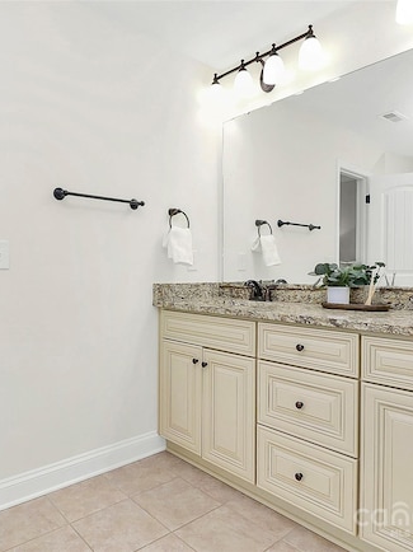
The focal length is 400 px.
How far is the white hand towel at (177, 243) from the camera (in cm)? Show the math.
Edges: (178, 226), (178, 264)
True span ≈ 21.5 cm
Span in pixels = 264 − 226 = 38 px
Depth = focal length × true span / span in pixels = 400 × 21.5 / 38 = 226.3 cm
